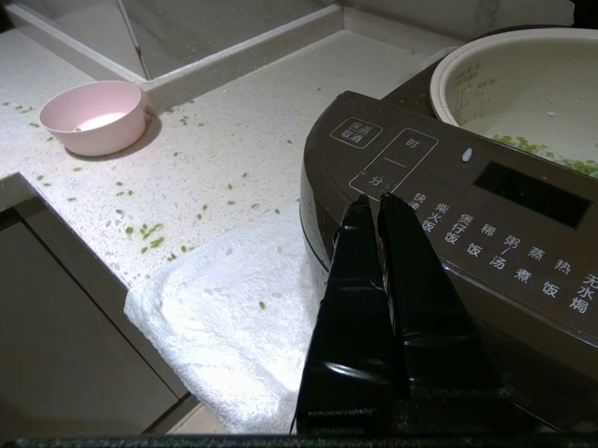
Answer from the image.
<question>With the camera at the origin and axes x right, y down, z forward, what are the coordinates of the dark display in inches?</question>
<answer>[3.1, -0.4, 6.2]</answer>
